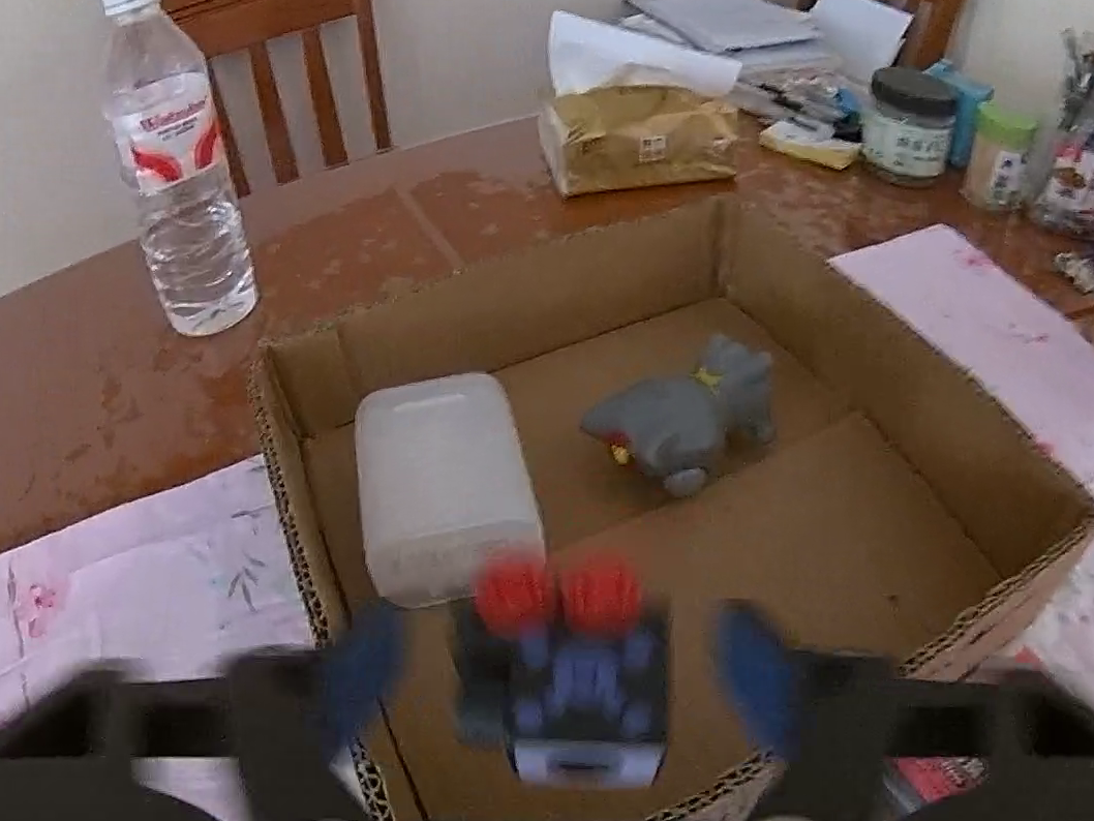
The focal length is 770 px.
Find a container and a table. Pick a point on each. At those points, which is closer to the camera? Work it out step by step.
Container: at (446, 492), depth ≈ 26.5 cm
Table: at (53, 399), depth ≈ 40.3 cm
Comparison: 26.5 < 40.3
Closer: container
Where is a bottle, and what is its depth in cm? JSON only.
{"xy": [182, 151], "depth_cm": 35.8}
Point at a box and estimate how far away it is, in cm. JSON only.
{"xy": [963, 399], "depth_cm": 27.3}
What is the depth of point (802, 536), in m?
0.29
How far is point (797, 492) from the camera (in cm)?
31.0
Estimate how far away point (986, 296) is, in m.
0.43
